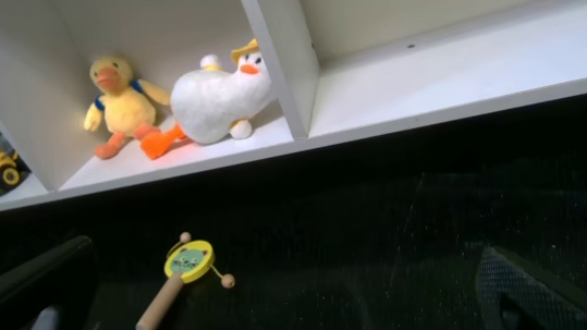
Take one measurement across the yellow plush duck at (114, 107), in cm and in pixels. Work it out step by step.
True size ~ 8.9 cm
Edge pixels: (90, 105), (157, 113)
Size in pixels = sqrt((157 - 90)**2 + (113 - 105)**2) = 67 px
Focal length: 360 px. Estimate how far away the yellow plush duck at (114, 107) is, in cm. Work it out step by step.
Distance from the camera = focal length * true size / size in pixels = 360 * 8.9 / 67 = 47.8 cm
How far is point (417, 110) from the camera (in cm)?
29.2
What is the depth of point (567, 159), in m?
0.31
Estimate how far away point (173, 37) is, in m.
0.48
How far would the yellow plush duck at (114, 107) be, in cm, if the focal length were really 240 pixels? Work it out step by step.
Distance from the camera = focal length * true size / size in pixels = 240 * 8.9 / 67 = 31.9 cm
